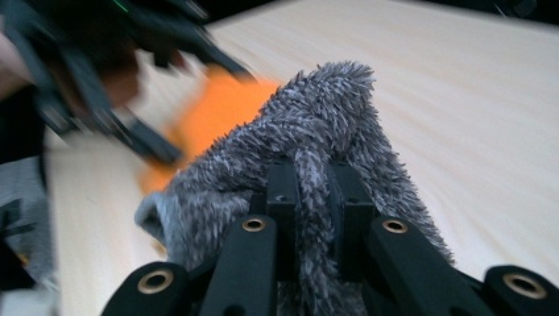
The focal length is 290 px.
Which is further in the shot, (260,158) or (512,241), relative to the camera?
(512,241)

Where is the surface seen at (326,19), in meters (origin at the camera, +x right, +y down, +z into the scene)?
(0.084, -0.245, 0.499)

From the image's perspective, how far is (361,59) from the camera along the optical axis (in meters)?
0.375

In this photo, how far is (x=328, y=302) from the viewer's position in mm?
72

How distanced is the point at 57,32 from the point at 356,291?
19.1 cm

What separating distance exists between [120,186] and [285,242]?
243 mm

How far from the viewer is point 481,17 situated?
16.70 inches

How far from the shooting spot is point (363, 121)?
9.8cm

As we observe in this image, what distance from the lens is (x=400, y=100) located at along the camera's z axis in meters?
0.302

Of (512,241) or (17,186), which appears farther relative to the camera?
(17,186)

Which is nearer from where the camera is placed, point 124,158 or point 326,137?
point 326,137

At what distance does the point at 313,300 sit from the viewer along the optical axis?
72 millimetres

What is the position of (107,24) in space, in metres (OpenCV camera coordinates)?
(-0.104, -0.082, 0.172)

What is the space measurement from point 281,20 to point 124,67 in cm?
39.8

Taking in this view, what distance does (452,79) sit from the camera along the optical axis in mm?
317

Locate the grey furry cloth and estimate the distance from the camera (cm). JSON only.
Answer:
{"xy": [317, 132], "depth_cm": 8.8}

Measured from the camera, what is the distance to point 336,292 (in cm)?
7.4

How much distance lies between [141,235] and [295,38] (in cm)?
36.7
